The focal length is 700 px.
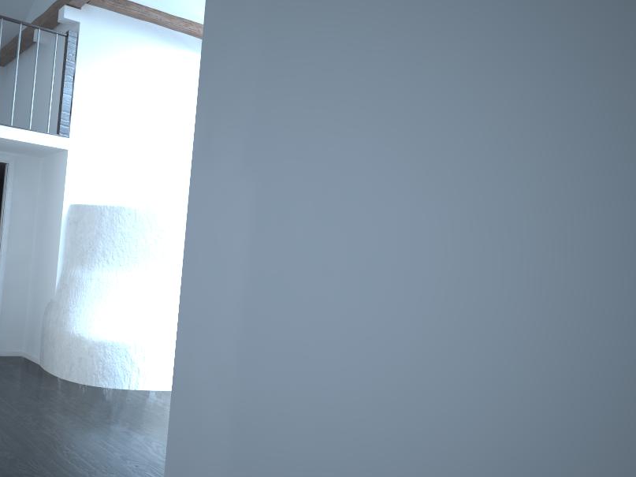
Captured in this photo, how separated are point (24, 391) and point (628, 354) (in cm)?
571

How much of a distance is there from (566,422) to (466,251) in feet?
0.46

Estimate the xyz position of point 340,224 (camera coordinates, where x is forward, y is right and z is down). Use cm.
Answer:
(63, 2, -1)

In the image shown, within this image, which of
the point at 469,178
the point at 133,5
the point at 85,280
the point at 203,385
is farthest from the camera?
the point at 133,5

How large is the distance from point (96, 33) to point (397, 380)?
23.4 ft

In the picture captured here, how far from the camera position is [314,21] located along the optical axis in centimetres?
70

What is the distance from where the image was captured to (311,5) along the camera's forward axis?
700 millimetres

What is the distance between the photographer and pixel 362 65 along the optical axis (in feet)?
2.06

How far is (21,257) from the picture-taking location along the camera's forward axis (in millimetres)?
7387

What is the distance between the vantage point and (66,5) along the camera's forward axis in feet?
22.4

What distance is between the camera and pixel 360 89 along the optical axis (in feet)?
2.05

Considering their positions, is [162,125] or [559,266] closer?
[559,266]

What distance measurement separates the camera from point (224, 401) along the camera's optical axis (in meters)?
0.76

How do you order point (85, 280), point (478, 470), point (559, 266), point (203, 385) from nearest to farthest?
point (559, 266)
point (478, 470)
point (203, 385)
point (85, 280)

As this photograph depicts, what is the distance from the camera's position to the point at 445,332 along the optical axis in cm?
52

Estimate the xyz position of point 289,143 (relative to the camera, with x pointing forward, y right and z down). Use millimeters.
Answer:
(707, -28, -96)

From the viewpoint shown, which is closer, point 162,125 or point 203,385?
point 203,385

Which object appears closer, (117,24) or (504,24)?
(504,24)

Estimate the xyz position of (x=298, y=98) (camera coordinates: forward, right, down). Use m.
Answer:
(0.70, -0.02, -0.14)

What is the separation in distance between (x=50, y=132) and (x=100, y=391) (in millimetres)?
3028

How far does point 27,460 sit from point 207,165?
3300 mm

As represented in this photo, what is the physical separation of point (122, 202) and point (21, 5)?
3072mm

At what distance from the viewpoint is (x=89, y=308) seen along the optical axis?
6227mm
